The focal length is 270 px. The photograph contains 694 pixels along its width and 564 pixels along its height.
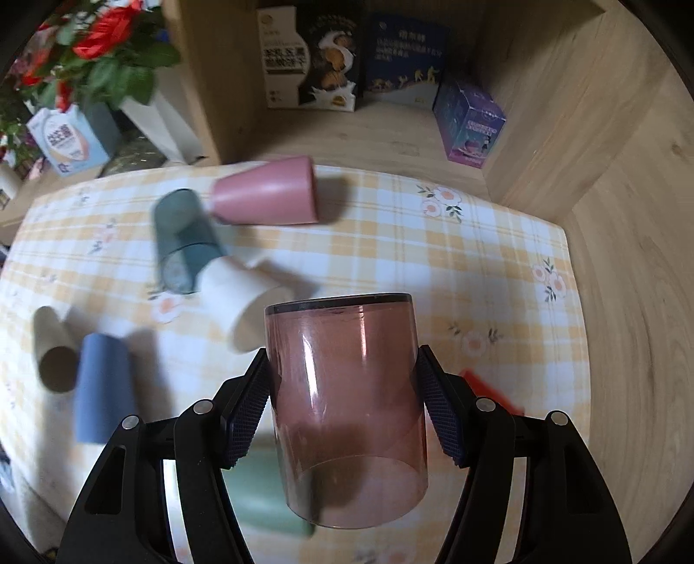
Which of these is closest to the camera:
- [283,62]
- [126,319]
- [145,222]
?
[126,319]

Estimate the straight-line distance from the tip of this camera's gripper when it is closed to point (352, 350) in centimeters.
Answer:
4.5

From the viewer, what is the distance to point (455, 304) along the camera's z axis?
0.26 metres

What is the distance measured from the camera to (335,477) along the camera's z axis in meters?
0.08

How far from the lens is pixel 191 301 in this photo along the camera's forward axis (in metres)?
0.24

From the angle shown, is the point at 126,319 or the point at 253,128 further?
the point at 253,128

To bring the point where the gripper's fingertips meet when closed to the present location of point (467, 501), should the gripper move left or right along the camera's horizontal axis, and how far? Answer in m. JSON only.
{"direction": "right", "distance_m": 0.026}

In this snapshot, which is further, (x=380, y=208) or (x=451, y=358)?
(x=380, y=208)

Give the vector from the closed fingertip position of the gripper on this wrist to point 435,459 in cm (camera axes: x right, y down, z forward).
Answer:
(8.2, 11.7, 6.5)

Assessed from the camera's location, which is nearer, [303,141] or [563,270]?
[563,270]

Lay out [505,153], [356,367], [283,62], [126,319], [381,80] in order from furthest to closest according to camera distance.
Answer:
[381,80] → [283,62] → [505,153] → [126,319] → [356,367]

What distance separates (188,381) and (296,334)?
188 mm

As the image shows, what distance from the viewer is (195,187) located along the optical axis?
304mm

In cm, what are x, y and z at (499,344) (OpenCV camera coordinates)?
(16.4, 5.9, 24.3)

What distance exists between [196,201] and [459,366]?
306mm

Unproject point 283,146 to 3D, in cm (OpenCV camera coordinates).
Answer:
(-9.3, -22.4, 37.6)

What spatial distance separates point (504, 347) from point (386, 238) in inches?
6.88

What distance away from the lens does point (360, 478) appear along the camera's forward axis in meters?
0.08

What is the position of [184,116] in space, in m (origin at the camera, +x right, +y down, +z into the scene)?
(-0.218, -0.237, 0.266)

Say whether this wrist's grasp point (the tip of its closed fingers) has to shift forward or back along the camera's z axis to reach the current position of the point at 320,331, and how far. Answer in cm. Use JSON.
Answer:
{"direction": "back", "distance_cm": 3.9}

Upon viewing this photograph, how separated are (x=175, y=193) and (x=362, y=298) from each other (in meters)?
0.24

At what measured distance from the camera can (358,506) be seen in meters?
0.07

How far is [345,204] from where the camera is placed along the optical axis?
0.985 ft

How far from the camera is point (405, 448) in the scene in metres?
0.08

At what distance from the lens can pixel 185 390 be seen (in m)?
0.21

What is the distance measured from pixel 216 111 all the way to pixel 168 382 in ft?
1.06

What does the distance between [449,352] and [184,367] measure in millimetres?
253
